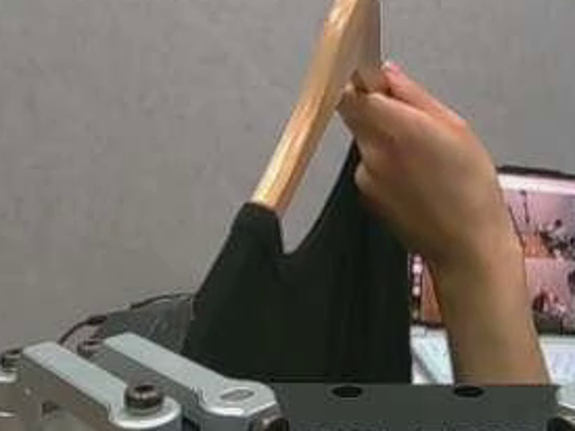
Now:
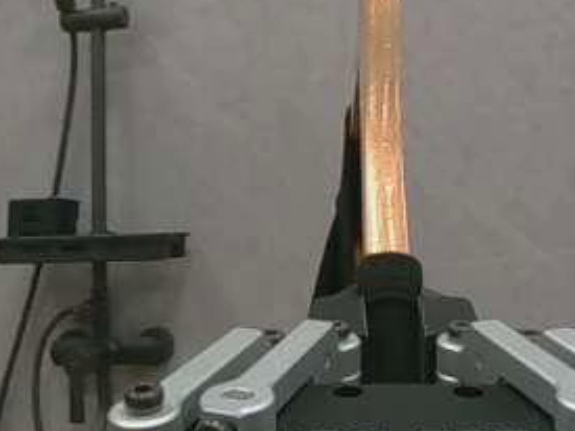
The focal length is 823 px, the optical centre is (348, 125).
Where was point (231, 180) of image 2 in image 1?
out of view
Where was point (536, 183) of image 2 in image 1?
[285, 26]
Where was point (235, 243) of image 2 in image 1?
out of view
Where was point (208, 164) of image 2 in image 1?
out of view
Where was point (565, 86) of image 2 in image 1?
out of view
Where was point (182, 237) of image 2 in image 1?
out of view
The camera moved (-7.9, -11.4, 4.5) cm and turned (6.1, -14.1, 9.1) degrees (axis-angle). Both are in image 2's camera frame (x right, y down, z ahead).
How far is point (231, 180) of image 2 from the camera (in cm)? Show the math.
Same point in image 1: out of view, so can't triangulate
Estimated depth: about 131.2 cm
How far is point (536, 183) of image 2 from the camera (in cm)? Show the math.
Same point in image 1: (285, 26)
Lens distortion: small
Corrected for the turn = (285, 26) rotated by (-6.1, 14.1, -9.1) degrees = (480, 109)
Disparity in y = 109 - 183 = -74 px
Pixels from centre = 109 - 125 = -16 px
Depth = (focal length * move down - pixels from centre * move ahead) / disparity = (823 * (-11.4) - (-16) * 4.5) / (-74) = (-9382.2 - (-72)) / (-74) = -9310.2 / (-74) = 125.8 cm
